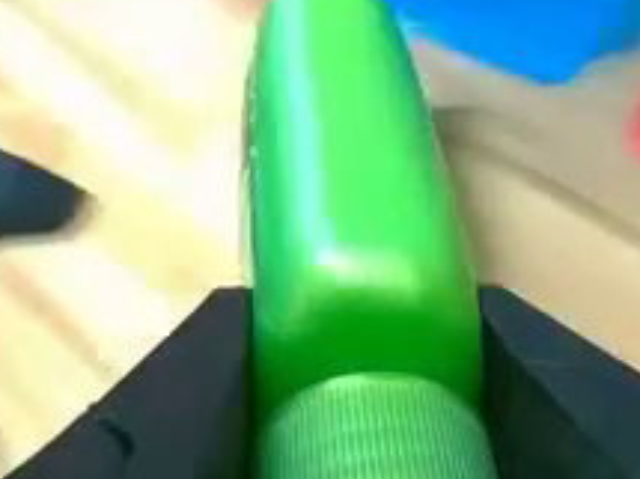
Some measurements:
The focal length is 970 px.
Prompt: delta depth pixel 135,99 vs pixel 436,400 (m)? Tell me briefly.
Response: Looks like 0.366 m.

Prompt: am i right that the bright green tube @ 349,254 is further from camera than pixel 626,242
Write 1 for yes and 0 for no.
Response: 0

Prompt: Distance from pixel 382,337 to the bright green tube @ 349,254 (m)? Tell me briefly.
Response: The distance is about 0.008 m.

Prompt: From the camera, how far is pixel 382,337 (m)? Tell me briefly.
Response: Roughly 0.087 m from the viewpoint.

Prompt: Distance of pixel 325,215 from the lens (m)? Tell me briefly.
Response: Roughly 0.094 m from the viewpoint.

Prompt: does the camera sit more than 0.57 m from pixel 614,102
Write 1 for yes and 0 for no.
Response: 0

Prompt: I'd like the distance from the camera to pixel 370,474. [m] Tell me briefly.
Response: Its depth is about 0.077 m.

Prompt: Tell me the distance between pixel 370,474 and pixel 614,102. [m] Tell me briefly.
Response: Looks like 0.236 m.

